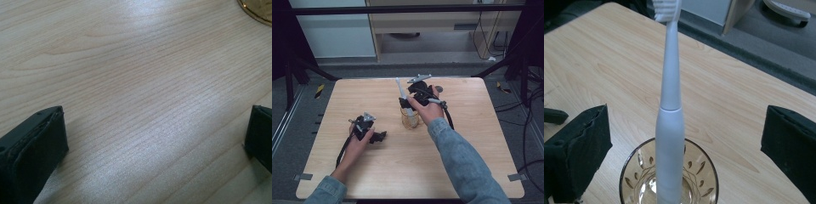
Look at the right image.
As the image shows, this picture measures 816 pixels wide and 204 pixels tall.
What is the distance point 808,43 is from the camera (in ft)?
4.663

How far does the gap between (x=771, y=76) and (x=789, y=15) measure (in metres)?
1.443

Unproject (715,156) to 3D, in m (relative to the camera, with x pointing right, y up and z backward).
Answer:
(0.049, -0.077, -0.261)

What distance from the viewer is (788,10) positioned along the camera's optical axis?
1451mm

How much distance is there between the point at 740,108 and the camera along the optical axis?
312 mm

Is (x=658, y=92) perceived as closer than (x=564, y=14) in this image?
Yes

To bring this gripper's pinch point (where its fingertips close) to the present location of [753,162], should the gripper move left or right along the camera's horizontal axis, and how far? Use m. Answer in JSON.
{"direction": "right", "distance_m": 0.099}

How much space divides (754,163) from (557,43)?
429mm

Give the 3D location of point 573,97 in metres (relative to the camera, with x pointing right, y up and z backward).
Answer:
(-0.178, 0.008, -0.298)

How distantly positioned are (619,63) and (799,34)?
5.276 ft

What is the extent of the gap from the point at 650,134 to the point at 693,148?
0.390 ft

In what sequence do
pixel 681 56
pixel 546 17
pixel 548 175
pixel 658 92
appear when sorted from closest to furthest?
1. pixel 548 175
2. pixel 658 92
3. pixel 681 56
4. pixel 546 17

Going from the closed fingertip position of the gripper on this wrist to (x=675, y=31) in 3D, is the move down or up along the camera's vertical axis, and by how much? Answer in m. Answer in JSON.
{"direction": "up", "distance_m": 0.049}

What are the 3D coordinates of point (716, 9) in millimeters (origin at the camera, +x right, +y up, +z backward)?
(252, 648, -1307)

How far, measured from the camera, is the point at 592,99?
11.71 inches

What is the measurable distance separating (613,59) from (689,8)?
1.253m

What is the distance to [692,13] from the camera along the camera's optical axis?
142.7 centimetres

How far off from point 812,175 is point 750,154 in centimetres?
21.2

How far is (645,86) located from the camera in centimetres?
32.0

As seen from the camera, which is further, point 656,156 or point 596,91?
point 596,91

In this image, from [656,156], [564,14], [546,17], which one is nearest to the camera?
[656,156]

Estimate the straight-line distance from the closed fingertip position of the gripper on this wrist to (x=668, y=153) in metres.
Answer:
0.045

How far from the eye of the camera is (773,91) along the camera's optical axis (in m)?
0.339

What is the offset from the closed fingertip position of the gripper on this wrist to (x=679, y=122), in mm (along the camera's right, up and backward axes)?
(-3, -8, -19)

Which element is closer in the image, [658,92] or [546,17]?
[658,92]

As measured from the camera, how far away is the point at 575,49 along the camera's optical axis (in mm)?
364

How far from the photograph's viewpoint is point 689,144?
16.6 centimetres
